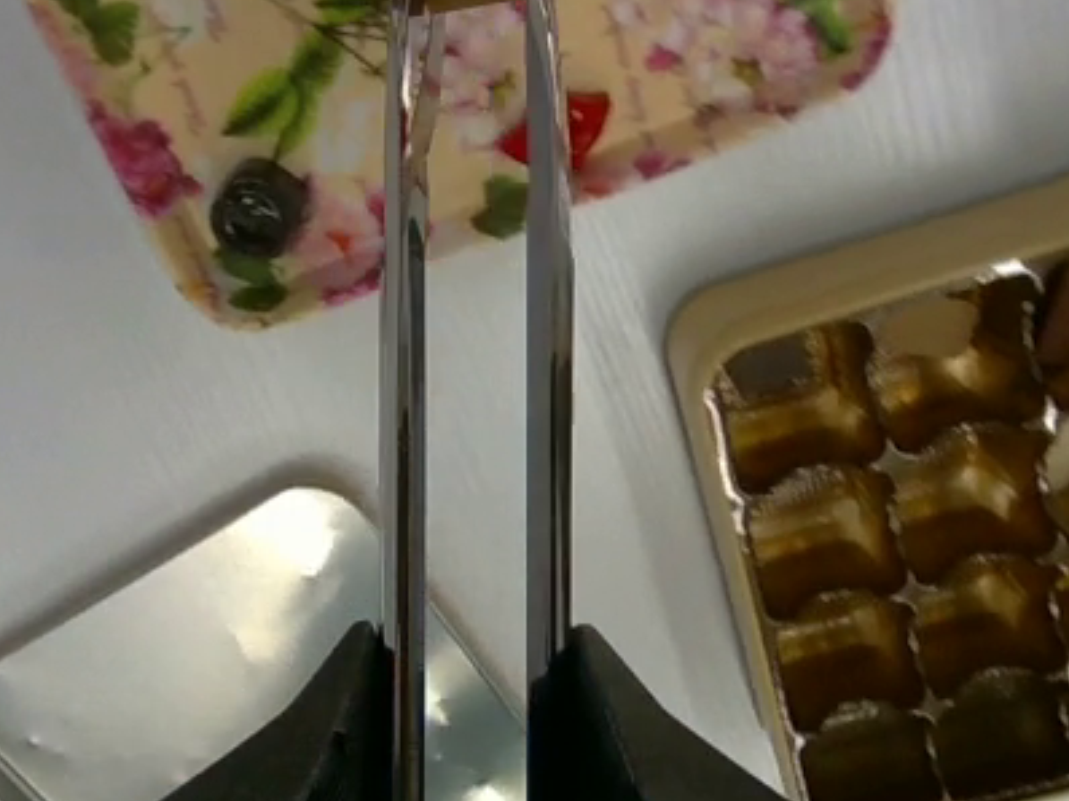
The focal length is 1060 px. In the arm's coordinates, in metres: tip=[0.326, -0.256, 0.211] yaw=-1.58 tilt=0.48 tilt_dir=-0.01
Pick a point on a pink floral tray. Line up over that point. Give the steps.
Pink floral tray: at (205, 4)
Spot straight below the gripper: (478, 339)
Error right in the image ≈ -0.075 m
Error up in the image ≈ 0.093 m
Image right, in the arm's axes = (cos(yaw), sin(yaw)) = (cos(-1.58), sin(-1.58)) = (-0.009, -1.000)
Image up, in the arm's axes = (-sin(yaw), cos(yaw)) = (1.000, -0.009)
Move = error right · image right + error up · image up = -0.075 · (-0.009, -1.000) + 0.093 · (1.000, -0.009) = (0.094, 0.074) m
Goal = tip + move = (0.326, -0.256) + (0.094, 0.074) = (0.420, -0.182) m
Distance to move = √(0.094² + 0.074²) = 0.120 m
Lined up before moving (within 0.02 m)? 0.120 ≥ 0.02, so no
